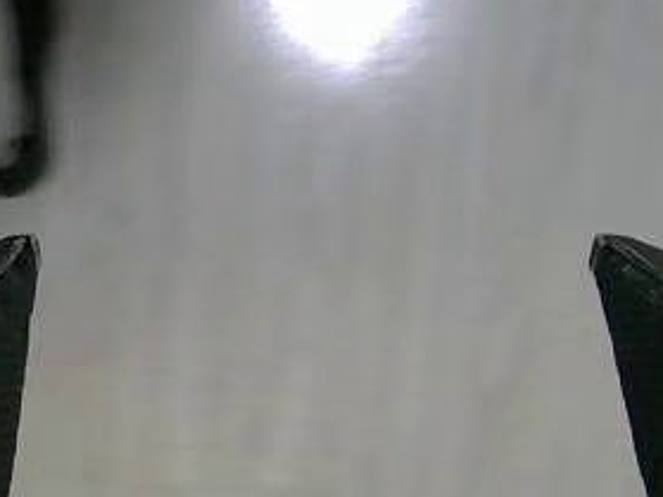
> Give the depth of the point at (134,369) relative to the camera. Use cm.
67.4 cm
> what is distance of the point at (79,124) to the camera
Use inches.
23.4 in
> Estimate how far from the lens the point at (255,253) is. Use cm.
65.0 cm
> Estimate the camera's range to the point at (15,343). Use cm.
10.2 cm
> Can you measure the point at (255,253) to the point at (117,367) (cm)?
12.8 cm
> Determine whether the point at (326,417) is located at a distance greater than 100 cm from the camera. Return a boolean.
False
